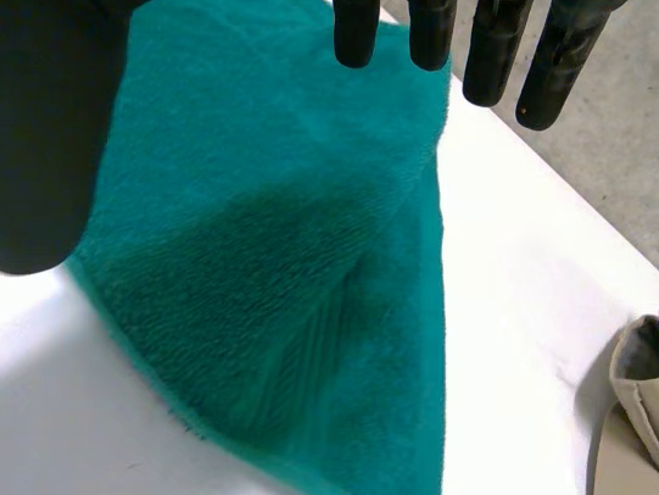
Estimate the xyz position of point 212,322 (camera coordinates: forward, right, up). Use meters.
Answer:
(0.188, -0.045, -0.029)

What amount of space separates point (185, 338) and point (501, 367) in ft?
0.60

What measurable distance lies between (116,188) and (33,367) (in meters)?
0.08

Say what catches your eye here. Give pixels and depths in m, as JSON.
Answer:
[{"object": "green towel", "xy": [281, 254], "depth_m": 0.226}, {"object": "beige cloth", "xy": [658, 437], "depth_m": 0.239}]

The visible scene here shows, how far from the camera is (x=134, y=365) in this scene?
162mm

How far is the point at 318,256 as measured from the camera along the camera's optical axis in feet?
0.79

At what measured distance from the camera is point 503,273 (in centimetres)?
34.5

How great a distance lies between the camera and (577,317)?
1.207 feet

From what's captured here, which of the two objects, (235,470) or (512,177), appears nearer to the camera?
(235,470)

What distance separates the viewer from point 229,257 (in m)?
0.21

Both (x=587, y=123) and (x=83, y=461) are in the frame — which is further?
(x=587, y=123)

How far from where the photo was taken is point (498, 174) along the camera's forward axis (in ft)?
1.57

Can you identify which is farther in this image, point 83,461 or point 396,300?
point 396,300

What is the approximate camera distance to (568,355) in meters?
0.32

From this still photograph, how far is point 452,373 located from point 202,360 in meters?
0.13

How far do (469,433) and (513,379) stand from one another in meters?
0.06

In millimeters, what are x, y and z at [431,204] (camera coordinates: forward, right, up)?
(335, 72, 30)

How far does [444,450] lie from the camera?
8.34 inches
